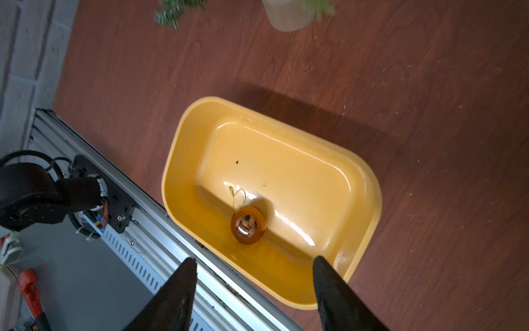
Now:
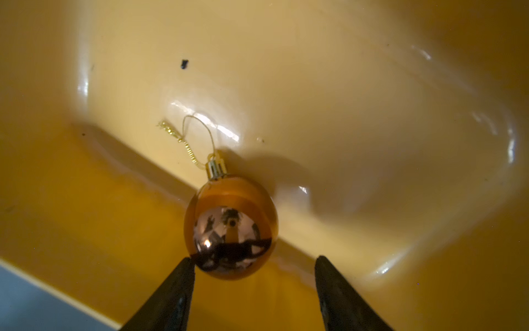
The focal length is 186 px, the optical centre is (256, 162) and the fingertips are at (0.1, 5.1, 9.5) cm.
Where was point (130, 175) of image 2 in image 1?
[212, 207]
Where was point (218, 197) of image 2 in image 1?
[243, 211]
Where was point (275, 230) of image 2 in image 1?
[263, 225]
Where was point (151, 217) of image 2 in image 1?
[220, 222]
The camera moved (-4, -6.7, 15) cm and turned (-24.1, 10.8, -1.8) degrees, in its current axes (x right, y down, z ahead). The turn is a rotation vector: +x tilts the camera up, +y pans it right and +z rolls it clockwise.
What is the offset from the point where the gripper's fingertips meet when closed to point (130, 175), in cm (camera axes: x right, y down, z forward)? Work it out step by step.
Match in image 1: (212, 207)
Lens distortion: small, but non-square pixels can throw off triangulation
Estimated depth: about 12.1 cm
Right of the camera = (x - centre x) * depth / focal length = (130 - 256) * 12.1 / 186 = -8.2 cm
Down from the camera = (y - centre y) * depth / focal length = (175 - 162) * 12.1 / 186 = 0.8 cm
Offset = (right, down, depth) - fingertips = (-8.2, 0.8, 12.1) - (0.1, 5.1, 9.5) = (-8.3, -4.3, 2.6) cm
Between the fingers? no
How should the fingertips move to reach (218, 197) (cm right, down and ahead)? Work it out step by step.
Match in image 1: (243, 211)
Lens distortion: small, but non-square pixels can throw off triangulation
Estimated depth: about 8.8 cm
Right of the camera: about -1.8 cm
Down from the camera: about 1.5 cm
Offset = (right, down, depth) - fingertips = (-1.8, 1.5, 8.8) - (0.1, 5.1, 9.5) = (-1.9, -3.6, -0.7) cm
Between the fingers? no
